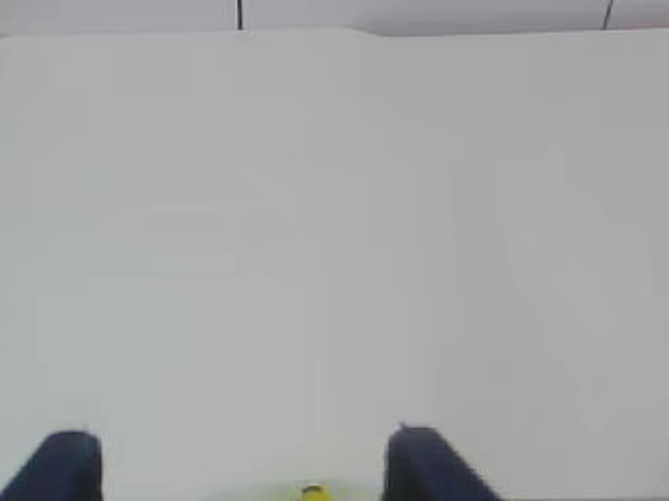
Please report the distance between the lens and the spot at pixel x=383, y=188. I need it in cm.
98.4 cm.
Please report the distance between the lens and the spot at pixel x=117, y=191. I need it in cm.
97.0 cm.
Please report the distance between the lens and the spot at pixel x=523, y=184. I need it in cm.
99.2 cm.
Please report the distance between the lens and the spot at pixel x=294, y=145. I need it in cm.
102.3 cm.
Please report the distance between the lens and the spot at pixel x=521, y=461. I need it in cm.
78.4 cm.
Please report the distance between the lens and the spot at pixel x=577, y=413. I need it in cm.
81.6 cm.
